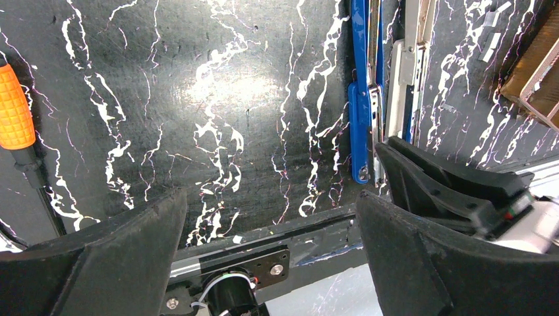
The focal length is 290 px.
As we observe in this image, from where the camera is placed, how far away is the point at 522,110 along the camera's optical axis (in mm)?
498

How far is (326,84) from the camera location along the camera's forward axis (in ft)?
1.048

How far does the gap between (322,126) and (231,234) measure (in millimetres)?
179

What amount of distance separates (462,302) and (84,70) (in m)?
0.274

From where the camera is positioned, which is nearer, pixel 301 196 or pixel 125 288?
pixel 125 288

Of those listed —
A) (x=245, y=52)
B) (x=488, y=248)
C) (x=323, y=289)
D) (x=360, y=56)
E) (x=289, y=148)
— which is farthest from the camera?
(x=323, y=289)

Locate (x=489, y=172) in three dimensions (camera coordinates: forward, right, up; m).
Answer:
(0.247, 0.189, -0.011)

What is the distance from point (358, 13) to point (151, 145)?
0.240m

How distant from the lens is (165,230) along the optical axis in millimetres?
124

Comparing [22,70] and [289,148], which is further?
[289,148]

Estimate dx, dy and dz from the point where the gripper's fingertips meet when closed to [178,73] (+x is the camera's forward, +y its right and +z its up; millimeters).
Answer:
(105, -83, 96)

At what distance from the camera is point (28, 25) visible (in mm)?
200

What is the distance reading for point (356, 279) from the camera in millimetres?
549

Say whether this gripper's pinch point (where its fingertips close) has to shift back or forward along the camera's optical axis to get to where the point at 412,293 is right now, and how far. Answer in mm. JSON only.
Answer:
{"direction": "back", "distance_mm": 59}

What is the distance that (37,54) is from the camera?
8.24 inches

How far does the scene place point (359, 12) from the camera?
276 mm

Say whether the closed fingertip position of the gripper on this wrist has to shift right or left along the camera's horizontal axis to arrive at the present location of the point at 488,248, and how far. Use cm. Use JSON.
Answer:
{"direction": "right", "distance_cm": 5.9}

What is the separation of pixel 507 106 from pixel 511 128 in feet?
0.199

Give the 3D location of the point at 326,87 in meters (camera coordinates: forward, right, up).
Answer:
(0.321, 0.059, 0.083)

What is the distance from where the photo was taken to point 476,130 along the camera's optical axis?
0.475m

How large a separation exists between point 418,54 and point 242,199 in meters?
0.264

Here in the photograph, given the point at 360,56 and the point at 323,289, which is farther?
the point at 323,289

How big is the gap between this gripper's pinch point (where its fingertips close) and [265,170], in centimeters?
19.3

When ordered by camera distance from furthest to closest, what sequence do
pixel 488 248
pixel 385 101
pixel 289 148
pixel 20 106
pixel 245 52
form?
pixel 385 101 > pixel 289 148 > pixel 245 52 > pixel 20 106 > pixel 488 248

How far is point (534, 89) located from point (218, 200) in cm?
49.7

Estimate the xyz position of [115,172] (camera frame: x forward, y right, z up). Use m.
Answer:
(0.273, -0.154, -0.011)

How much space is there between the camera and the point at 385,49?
0.329 meters
